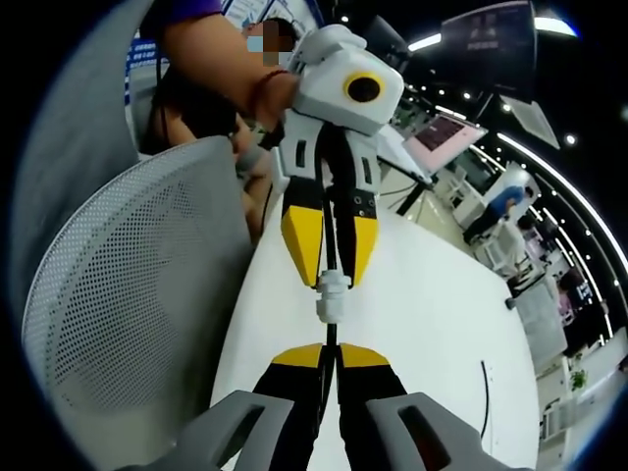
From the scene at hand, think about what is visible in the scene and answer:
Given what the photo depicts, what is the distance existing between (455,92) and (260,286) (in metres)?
5.945

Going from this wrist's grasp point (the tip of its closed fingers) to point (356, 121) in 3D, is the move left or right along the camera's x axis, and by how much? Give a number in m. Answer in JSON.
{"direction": "right", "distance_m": 0.022}

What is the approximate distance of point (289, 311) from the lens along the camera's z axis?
27.0 centimetres

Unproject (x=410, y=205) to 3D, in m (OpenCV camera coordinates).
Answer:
(0.330, -0.148, 0.732)

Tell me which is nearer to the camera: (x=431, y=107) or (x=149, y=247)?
(x=149, y=247)

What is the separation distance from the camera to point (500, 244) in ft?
6.569

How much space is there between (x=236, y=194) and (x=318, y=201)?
0.594 ft

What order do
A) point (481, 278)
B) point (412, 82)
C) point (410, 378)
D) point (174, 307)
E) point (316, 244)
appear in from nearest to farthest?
1. point (316, 244)
2. point (174, 307)
3. point (410, 378)
4. point (481, 278)
5. point (412, 82)

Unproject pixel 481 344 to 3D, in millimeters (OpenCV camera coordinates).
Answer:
(427, 272, 393)

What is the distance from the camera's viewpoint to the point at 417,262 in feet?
1.616

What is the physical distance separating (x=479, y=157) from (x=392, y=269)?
6.109 meters

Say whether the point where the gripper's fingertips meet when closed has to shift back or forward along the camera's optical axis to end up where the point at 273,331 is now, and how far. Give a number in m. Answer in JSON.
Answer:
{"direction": "forward", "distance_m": 0.115}

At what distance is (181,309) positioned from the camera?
179 millimetres

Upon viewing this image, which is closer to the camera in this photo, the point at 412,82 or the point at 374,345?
the point at 374,345

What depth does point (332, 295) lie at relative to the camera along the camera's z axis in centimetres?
11.6

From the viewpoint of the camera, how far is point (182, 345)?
0.561 ft

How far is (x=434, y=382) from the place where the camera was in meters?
0.274

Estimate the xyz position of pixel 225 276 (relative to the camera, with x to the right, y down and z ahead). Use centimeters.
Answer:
(-13.5, 4.3, 26.2)

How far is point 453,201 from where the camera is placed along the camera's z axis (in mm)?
3734

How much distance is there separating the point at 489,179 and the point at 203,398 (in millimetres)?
6343

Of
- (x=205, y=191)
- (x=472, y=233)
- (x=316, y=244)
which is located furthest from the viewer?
(x=472, y=233)

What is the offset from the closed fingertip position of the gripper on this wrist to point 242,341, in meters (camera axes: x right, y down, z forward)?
(-0.100, 0.053, 0.088)

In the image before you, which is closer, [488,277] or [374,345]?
[374,345]

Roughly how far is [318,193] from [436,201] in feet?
14.263

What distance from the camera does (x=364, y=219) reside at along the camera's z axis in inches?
5.72

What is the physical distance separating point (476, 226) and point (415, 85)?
4126mm

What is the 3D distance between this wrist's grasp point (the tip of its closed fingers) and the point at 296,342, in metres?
0.138
